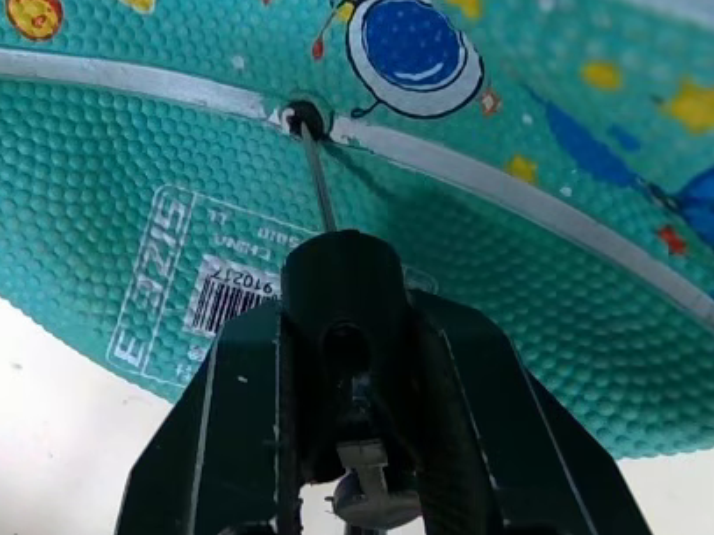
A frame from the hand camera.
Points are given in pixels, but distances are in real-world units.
range the point at (281, 93) to the point at (128, 169) - 29mm
depth of the point at (409, 297) - 98mm
distance from the point at (274, 16) to the point at (576, 167) - 48mm
sensor-to-point at (274, 16) distance - 101mm
